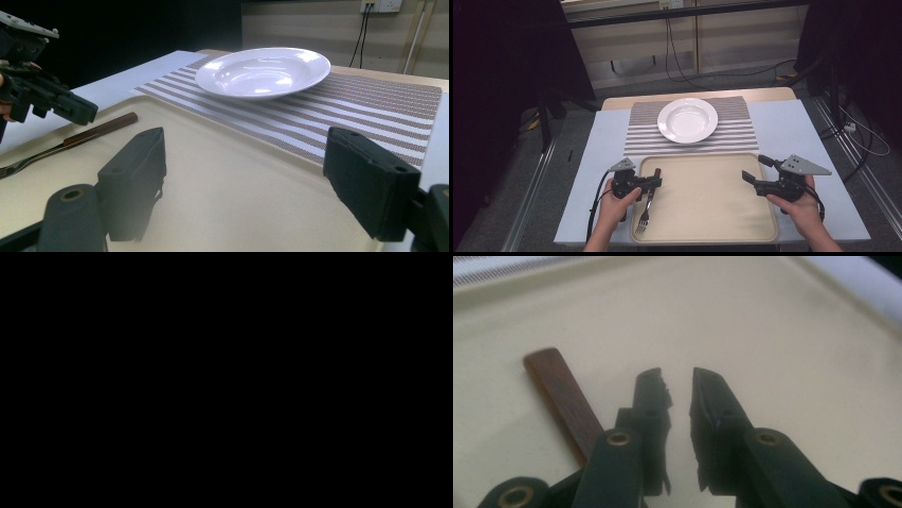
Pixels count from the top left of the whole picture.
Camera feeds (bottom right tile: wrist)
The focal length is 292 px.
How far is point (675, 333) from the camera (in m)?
0.19
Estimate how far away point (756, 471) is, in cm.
6.2
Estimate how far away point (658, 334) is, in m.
0.18
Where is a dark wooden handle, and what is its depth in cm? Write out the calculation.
Pixel: (559, 391)
Endpoints: (551, 412), (583, 394)
Span in the image = sqrt((583 - 551)**2 + (412 - 394)**2) = 37 px
Real span ~ 1.5 cm
Depth = focal length * real span / span in the image = 292 * 1.5 / 37 = 11.8 cm
